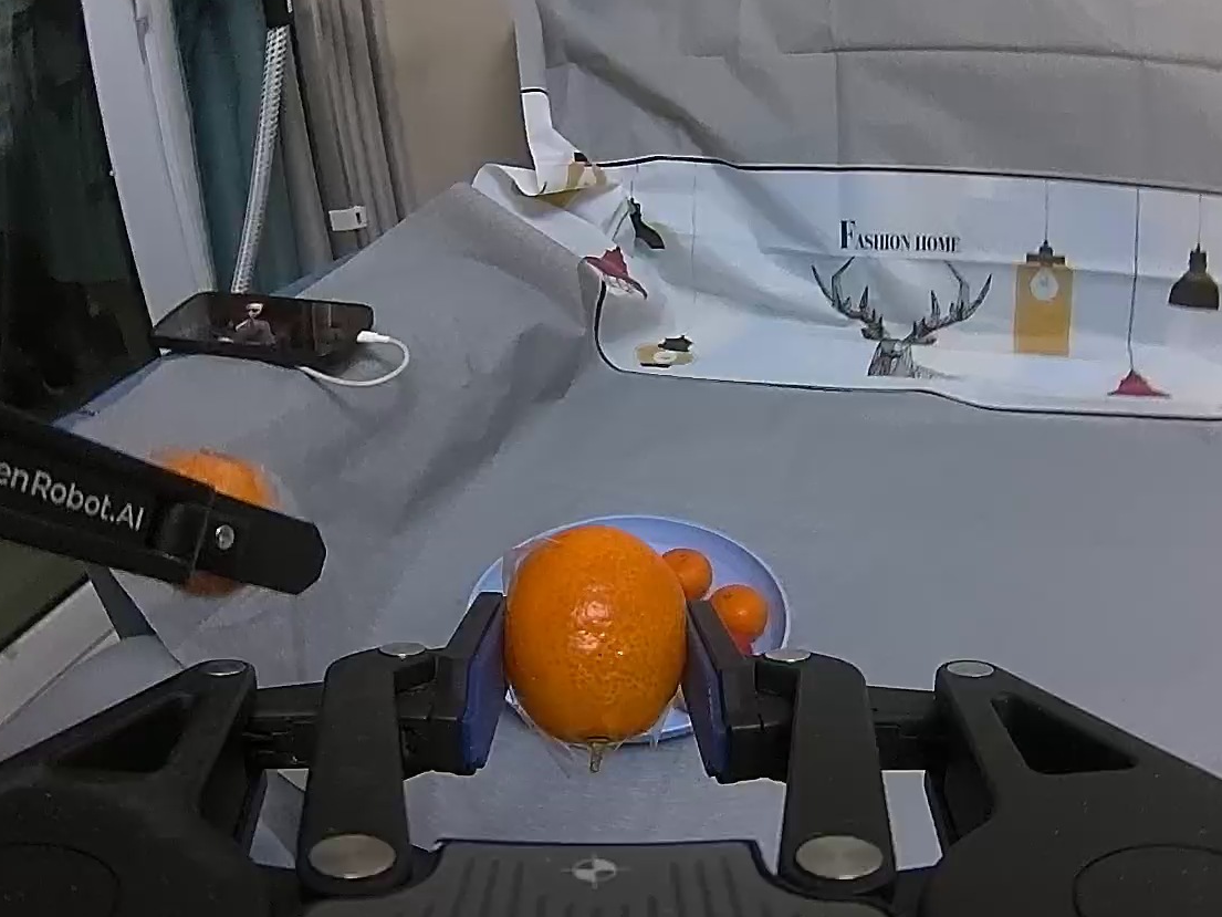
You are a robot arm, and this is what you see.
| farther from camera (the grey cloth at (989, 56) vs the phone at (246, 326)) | The grey cloth |
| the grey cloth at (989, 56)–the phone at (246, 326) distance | 0.71 m |
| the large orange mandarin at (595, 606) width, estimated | 0.03 m |
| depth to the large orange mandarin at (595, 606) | 0.12 m |
